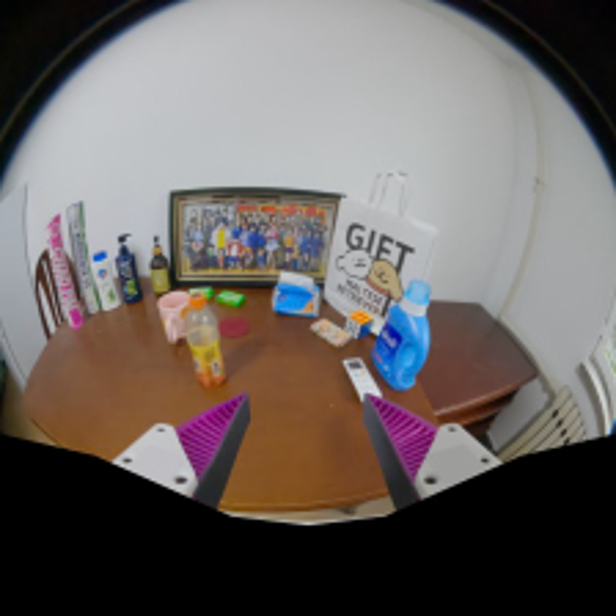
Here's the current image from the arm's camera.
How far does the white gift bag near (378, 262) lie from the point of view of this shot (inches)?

Approximately 24.8 inches.

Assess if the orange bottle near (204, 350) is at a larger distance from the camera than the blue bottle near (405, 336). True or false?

False.

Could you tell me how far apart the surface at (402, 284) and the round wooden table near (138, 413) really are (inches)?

Approximately 27.2 inches.

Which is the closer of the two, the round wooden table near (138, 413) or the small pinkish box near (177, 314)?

The round wooden table.

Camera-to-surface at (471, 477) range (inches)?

Approximately 2.0 inches.

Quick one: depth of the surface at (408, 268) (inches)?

Approximately 22.2 inches.

